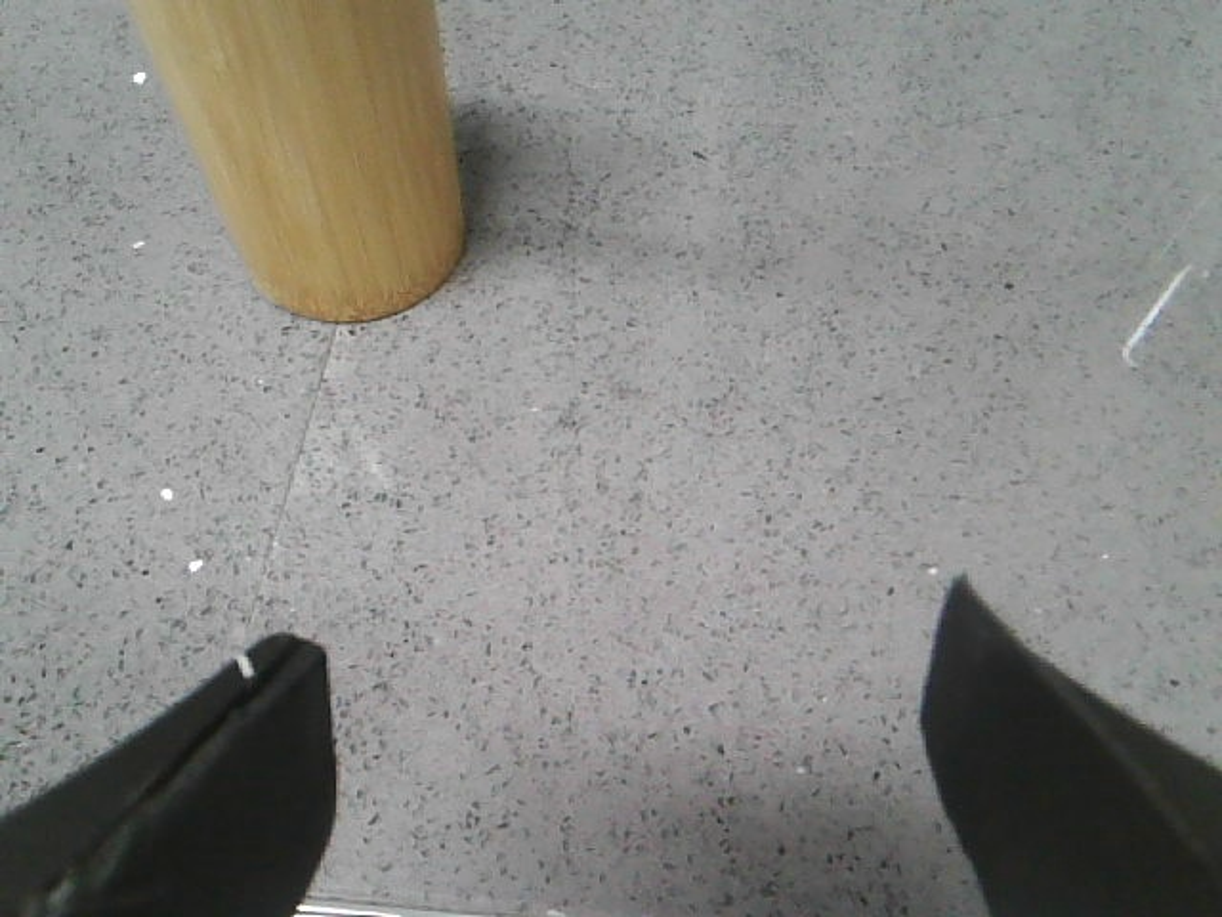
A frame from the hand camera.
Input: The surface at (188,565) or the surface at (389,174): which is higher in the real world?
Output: surface at (389,174)
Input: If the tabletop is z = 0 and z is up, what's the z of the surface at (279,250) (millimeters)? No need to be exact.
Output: 36
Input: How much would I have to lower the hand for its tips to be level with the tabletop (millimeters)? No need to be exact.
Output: 147
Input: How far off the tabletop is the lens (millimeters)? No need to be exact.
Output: 263
